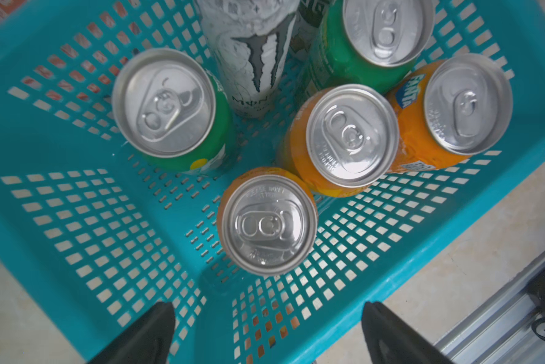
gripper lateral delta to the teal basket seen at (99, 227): left 13.3 cm
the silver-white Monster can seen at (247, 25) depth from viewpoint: 8.9 cm
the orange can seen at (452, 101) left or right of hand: right
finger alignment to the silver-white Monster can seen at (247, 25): left 0.6 cm, up 10.7 cm
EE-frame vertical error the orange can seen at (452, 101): up 7.7 cm
